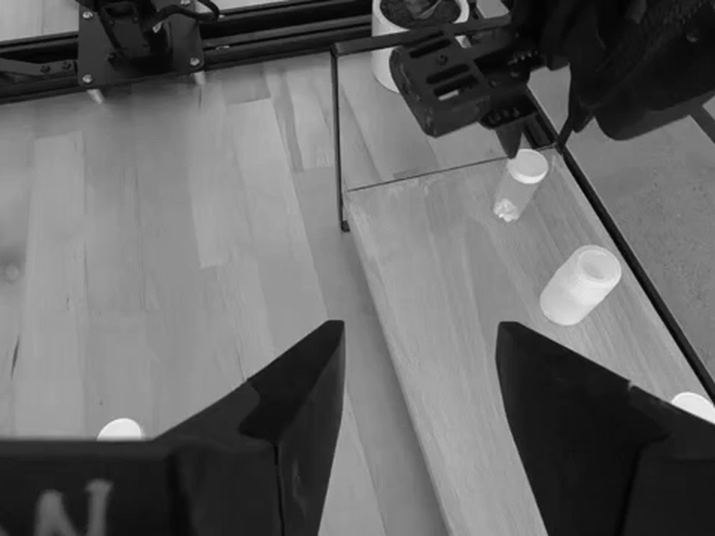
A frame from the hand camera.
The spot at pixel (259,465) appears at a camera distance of 53 millimetres.
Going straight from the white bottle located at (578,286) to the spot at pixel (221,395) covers 264 millimetres.
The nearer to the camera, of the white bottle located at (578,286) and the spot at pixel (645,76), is the spot at pixel (645,76).
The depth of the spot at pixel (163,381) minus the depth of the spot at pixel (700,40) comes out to 181 millimetres.
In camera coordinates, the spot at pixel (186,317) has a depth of 393 millimetres.
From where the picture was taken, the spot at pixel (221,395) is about 361 millimetres away.
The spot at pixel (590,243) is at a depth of 369 millimetres.
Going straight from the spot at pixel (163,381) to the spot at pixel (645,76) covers 359 millimetres.
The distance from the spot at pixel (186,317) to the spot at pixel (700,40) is 369 millimetres.
